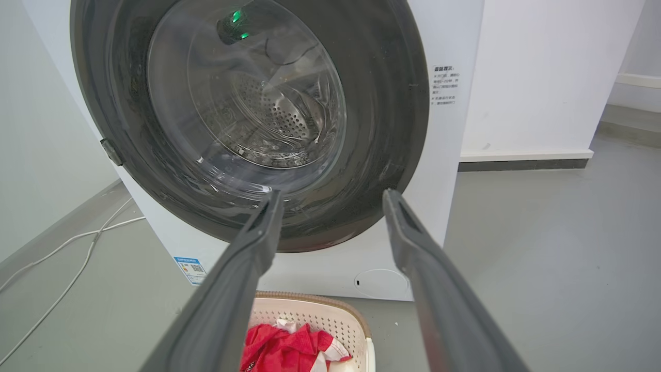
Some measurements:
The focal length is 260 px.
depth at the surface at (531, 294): 57.2 cm.
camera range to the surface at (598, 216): 72.5 cm.
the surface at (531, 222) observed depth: 75.0 cm.
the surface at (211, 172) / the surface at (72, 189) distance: 115.6 cm.
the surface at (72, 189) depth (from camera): 111.7 cm.
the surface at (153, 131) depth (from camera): 41.1 cm.
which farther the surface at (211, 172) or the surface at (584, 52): The surface at (584, 52).
